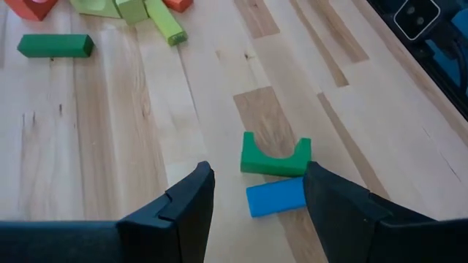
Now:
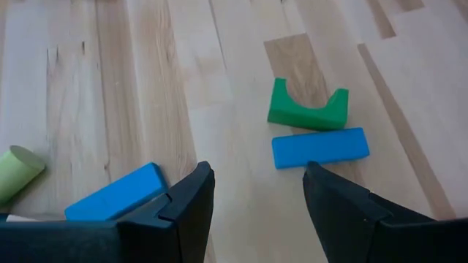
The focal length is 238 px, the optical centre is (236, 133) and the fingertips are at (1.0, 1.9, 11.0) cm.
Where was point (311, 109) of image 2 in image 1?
[280, 158]
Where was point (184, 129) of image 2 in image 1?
[161, 185]
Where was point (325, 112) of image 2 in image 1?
[292, 160]
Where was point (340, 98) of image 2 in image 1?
[304, 146]
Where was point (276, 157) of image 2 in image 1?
[251, 206]
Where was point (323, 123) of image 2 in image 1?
[293, 170]
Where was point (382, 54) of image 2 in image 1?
[340, 102]
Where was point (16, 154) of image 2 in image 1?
out of view
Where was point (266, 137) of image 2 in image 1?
[240, 188]
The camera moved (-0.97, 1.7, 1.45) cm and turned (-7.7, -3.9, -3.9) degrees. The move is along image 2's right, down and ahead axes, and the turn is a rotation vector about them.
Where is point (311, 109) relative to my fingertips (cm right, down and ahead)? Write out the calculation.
In image 1: (280, 158)
Lens distortion: small
With the camera's turn undone = (280, 158) rotated by (7.7, 3.9, 3.9) degrees = (296, 130)
Parallax in y = 130 - 109 = 21 px
Pixels from centre = 130 - 133 = -3 px
Depth = (focal length · move down - pixels from centre · move ahead) / parallax = (238 · 1.7 - (-3) · 1.45) / 21 = (404.6 - (-4.35)) / 21 = 408.95 / 21 = 19.5 cm
Right of the camera = (x - centre x) · depth / focal length = (311 - 236) · 19.5 / 238 = 6.1 cm
Down from the camera = (y - centre y) · depth / focal length = (109 - 133) · 19.5 / 238 = -2.0 cm
Offset = (right, down, depth) - fingertips = (6.1, -2.0, 19.5) - (1.0, 1.9, 11.0) = (5.1, -3.9, 8.5) cm
If I closed now, would that point be between the fingertips? no
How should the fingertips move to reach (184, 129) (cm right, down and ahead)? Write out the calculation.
In image 1: (161, 185)
Lens distortion: small
With the camera's turn undone = (161, 185) rotated by (7.7, 3.9, 3.9) degrees = (178, 147)
Parallax in y = 147 - 129 = 18 px
Pixels from centre = 147 - 133 = 14 px
Depth = (focal length · move down - pixels from centre · move ahead) / parallax = (238 · 1.7 - 14 · 1.45) / 18 = (404.6 - 20.3) / 18 = 384.3 / 18 = 21.4 cm
Right of the camera = (x - centre x) · depth / focal length = (184 - 236) · 21.4 / 238 = -4.7 cm
Down from the camera = (y - centre y) · depth / focal length = (129 - 133) · 21.4 / 238 = -0.4 cm
Offset = (right, down, depth) - fingertips = (-4.7, -0.4, 21.4) - (1.0, 1.9, 11.0) = (-5.7, -2.3, 10.4) cm
If I closed now, would that point be between the fingertips? no
